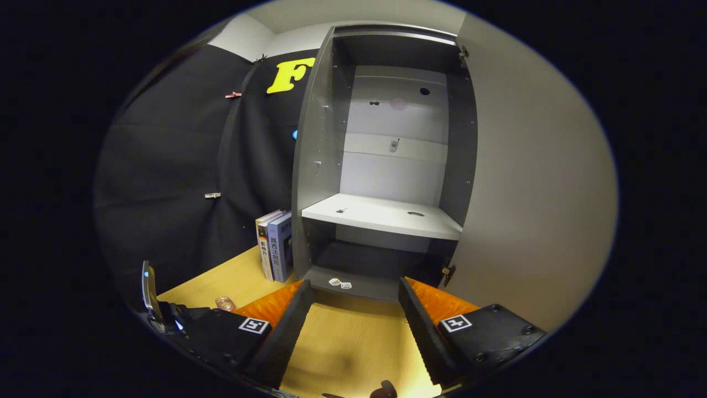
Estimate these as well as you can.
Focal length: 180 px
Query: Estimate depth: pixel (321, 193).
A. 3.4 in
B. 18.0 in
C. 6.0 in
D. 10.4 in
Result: B.
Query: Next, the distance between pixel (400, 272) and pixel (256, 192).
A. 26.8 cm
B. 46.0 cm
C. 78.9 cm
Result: C.
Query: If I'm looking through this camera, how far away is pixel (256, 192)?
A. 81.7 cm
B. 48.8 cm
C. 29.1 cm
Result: A.
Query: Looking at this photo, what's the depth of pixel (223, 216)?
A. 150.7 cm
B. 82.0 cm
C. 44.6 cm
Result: B.
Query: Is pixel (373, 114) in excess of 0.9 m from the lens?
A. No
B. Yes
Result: A.
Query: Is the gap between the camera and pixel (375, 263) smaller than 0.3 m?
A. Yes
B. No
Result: B.
